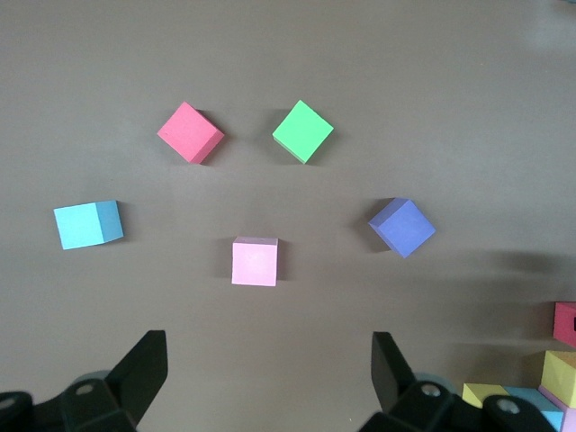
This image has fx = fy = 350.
For the green block @ (303,130), the width is 61 mm.
